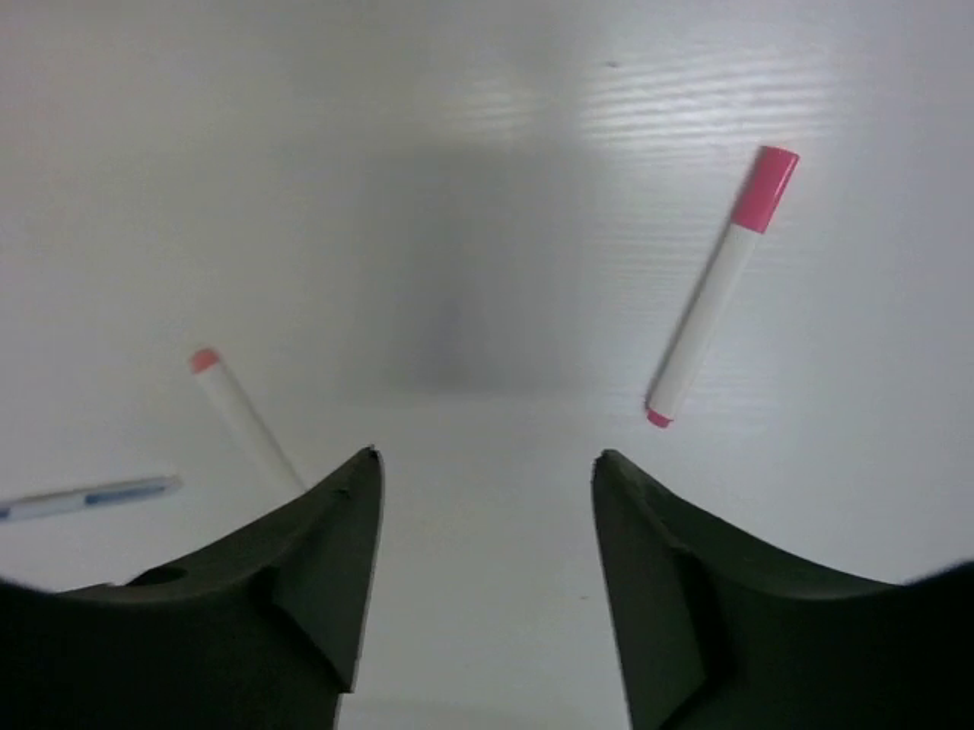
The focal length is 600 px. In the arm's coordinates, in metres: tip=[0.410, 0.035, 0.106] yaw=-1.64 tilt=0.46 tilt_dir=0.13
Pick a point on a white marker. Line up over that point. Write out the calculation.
White marker: pixel (776, 163)
Where the gripper would land: (515, 311)
Offset right in the picture ~ 0.099 m
Offset up in the picture ~ 0.061 m
Picture right, in the arm's axes = (cos(yaw), sin(yaw)) = (cos(-1.64), sin(-1.64)) = (-0.069, -0.998)
Picture up, in the arm's axes = (-sin(yaw), cos(yaw)) = (0.998, -0.069)
Move = offset right * picture right + offset up * picture up = 0.099 * (-0.069, -0.998) + 0.061 * (0.998, -0.069) = (0.054, -0.103) m
Target = tip + move = (0.410, 0.035) + (0.054, -0.103) = (0.464, -0.068) m
Distance to move = sqrt(0.054**2 + (-0.103)**2) = 0.116 m
Lined up before the move (within 0.02 m)? 0.116 >= 0.02, so no
